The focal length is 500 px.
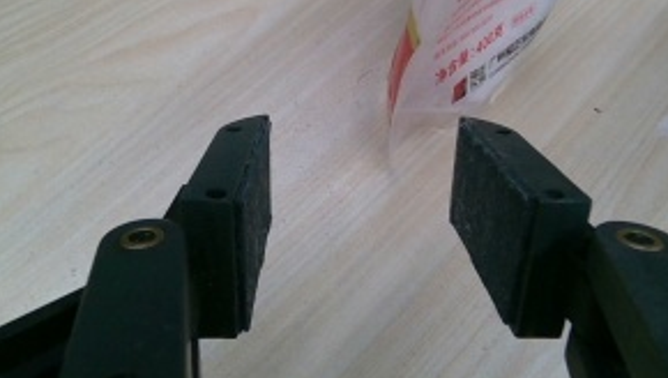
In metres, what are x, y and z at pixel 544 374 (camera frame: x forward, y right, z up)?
(0.159, 0.066, -0.058)

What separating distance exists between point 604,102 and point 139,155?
190mm

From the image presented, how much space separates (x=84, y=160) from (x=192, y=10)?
83mm

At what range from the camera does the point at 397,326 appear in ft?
0.53

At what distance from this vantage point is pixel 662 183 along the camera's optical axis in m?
0.20

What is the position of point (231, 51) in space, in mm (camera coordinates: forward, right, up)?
(206, -43, 58)

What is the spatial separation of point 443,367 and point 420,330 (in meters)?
0.01

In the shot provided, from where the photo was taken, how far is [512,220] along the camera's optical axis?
85mm

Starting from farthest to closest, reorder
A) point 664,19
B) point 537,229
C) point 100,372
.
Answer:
point 664,19
point 537,229
point 100,372

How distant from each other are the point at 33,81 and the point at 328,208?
12.7 centimetres

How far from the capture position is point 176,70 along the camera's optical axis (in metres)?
0.20

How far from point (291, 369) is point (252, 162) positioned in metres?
0.08

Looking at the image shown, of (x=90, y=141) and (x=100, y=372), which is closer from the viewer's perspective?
(x=100, y=372)

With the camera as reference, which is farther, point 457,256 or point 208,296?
point 457,256

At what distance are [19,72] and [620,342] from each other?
0.22m

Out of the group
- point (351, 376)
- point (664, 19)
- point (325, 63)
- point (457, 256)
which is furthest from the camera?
point (664, 19)

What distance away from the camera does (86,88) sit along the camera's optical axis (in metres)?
0.19

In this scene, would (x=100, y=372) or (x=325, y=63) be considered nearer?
(x=100, y=372)

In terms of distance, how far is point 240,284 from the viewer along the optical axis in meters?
0.08

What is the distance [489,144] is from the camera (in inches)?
3.86

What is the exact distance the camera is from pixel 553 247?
8.1 centimetres

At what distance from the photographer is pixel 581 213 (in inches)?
3.11

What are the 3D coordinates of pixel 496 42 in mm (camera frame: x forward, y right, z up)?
(176, 58, 52)
